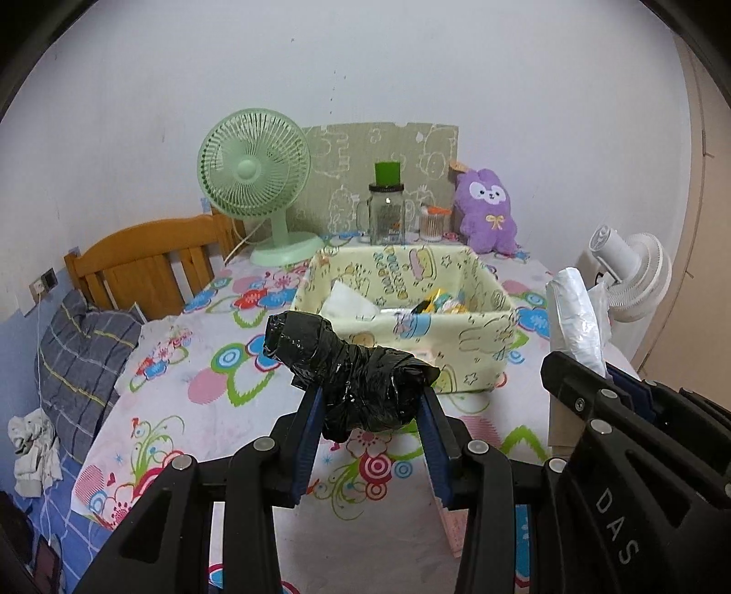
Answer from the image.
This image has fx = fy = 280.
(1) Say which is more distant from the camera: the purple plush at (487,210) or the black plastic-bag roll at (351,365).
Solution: The purple plush.
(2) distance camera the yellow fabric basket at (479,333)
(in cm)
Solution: 22.2 centimeters.
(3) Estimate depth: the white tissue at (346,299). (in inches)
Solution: 12.4 inches.
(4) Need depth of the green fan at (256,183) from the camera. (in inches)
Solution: 16.5 inches.
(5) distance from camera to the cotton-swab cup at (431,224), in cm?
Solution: 60.9 centimeters.
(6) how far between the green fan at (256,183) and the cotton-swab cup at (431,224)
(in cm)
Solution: 38.9 centimeters.
